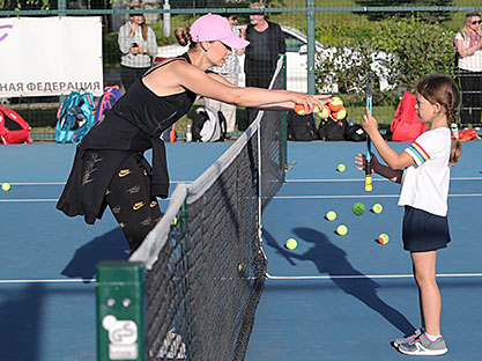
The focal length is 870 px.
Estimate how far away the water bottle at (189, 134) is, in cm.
1524.2
